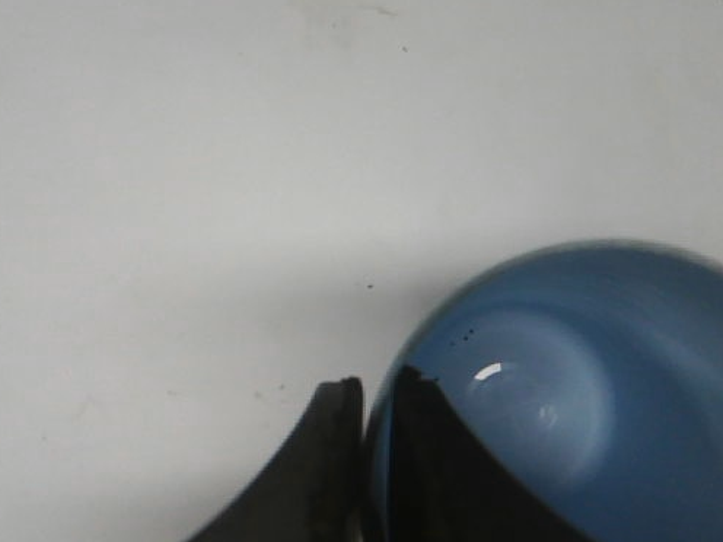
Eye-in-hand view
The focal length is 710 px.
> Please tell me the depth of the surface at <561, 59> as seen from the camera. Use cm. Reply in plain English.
Its depth is about 19.6 centimeters.
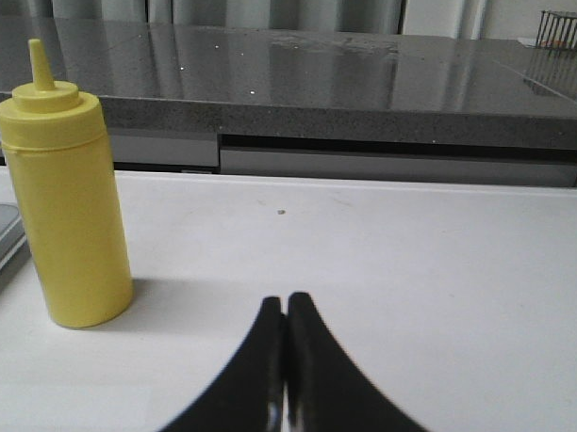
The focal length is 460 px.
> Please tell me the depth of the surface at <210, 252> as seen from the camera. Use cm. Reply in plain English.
Its depth is about 44.2 centimeters.
